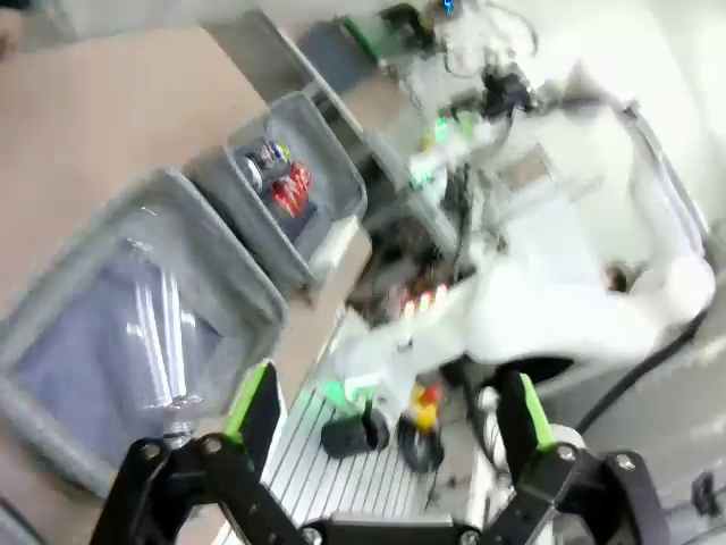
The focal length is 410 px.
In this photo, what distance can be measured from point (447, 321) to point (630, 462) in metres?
0.620

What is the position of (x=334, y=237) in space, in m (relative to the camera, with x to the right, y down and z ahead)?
(-0.044, -0.063, 0.636)

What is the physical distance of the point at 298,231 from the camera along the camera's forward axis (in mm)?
685

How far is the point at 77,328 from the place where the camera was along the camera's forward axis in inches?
13.30

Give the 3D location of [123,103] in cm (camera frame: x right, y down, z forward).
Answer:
(-34.5, -25.2, 48.6)

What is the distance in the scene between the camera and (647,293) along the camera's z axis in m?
0.649

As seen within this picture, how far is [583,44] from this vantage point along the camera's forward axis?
2013 millimetres

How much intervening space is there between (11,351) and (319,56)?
156.8 centimetres

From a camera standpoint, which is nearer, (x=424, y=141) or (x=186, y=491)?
(x=186, y=491)

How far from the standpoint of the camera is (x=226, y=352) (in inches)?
18.18

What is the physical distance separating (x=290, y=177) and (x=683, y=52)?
2511 millimetres

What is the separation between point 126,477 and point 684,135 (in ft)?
10.159

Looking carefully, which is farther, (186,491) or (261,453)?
(261,453)

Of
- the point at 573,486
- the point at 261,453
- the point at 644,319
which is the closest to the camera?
the point at 573,486

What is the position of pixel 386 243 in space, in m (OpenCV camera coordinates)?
(0.114, -0.169, 1.976)

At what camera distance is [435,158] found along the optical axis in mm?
1677

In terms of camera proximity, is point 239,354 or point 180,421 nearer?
point 180,421

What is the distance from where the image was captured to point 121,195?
0.316 m

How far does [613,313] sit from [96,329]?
75.6 centimetres

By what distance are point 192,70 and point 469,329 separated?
2.169ft

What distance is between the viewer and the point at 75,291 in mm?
342

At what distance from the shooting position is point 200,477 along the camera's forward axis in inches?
3.64

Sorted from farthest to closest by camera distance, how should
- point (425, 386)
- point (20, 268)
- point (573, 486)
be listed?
point (425, 386) > point (20, 268) > point (573, 486)
